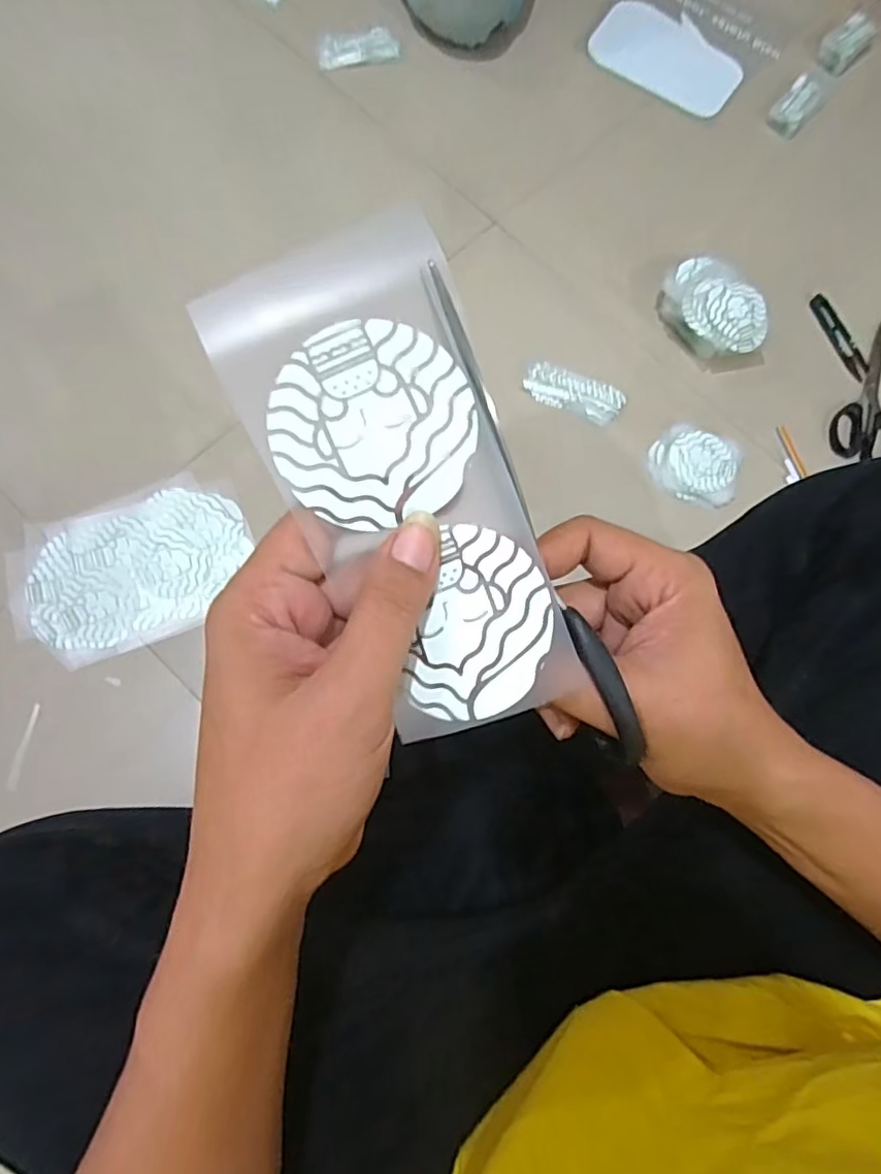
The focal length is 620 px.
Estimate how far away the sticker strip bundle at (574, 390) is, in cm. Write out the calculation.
Edge pixels: (524, 376), (622, 411)
Physical size ≈ 11.4 cm
Apparent size = √((622 − 524)² + (411 − 376)²) = 104 px
Depth = focal length × physical size ÷ apparent size = 620 × 11.4 ÷ 104 = 68.0 cm
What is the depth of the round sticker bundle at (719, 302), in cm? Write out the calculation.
Edge pixels: (656, 310), (767, 310)
Physical size ≈ 12.7 cm
Apparent size = 767 − 656 = 111 px
Depth = focal length × physical size ÷ apparent size = 620 × 12.7 ÷ 111 = 70.9 cm
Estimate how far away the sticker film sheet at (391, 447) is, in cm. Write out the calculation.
Edge pixels: (306, 249), (506, 718)
Physical size ≈ 17.1 cm
Apparent size = √((506 − 306)² + (718 − 249)²) = 510 px
Depth = focal length × physical size ÷ apparent size = 620 × 17.1 ÷ 510 = 20.8 cm
